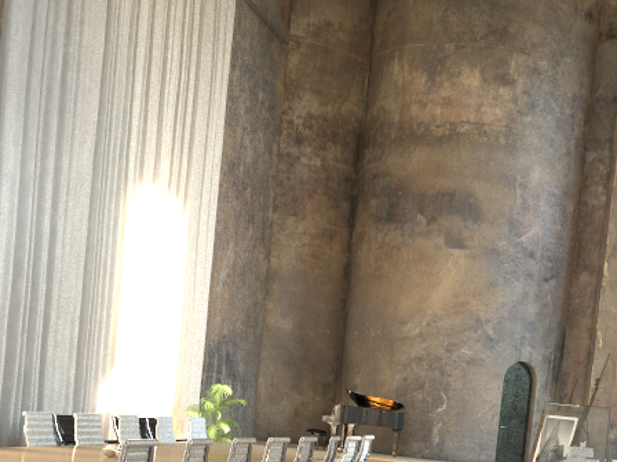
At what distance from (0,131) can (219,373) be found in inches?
372

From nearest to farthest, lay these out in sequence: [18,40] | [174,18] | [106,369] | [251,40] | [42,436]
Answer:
[42,436] < [18,40] < [106,369] < [174,18] < [251,40]

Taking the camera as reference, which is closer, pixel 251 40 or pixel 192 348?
pixel 192 348

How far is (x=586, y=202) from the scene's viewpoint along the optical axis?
89.1ft

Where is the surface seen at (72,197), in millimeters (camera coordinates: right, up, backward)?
(-3210, 402, -17580)

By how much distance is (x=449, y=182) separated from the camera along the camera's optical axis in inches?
1024

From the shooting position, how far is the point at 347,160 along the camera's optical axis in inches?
1107

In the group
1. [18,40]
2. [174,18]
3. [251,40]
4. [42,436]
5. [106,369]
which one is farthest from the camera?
[251,40]

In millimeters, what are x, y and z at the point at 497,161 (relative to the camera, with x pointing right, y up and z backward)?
(3950, 1444, -25942)

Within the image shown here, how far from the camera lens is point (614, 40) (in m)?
27.6

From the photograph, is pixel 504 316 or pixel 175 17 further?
pixel 504 316

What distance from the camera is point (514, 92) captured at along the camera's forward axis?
26.2 metres

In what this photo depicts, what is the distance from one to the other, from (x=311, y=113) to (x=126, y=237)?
911 centimetres

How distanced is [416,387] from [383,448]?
1.53 meters

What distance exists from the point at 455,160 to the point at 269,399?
648cm

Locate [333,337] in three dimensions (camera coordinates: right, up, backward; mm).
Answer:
(554, -2363, -27675)

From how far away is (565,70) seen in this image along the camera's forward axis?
26.6m

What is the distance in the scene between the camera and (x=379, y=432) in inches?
1016

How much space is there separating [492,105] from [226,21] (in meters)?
6.02

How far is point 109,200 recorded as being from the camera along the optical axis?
18743mm

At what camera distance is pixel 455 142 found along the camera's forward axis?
26101 mm

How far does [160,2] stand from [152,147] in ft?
7.22

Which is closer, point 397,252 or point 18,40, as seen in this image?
point 18,40
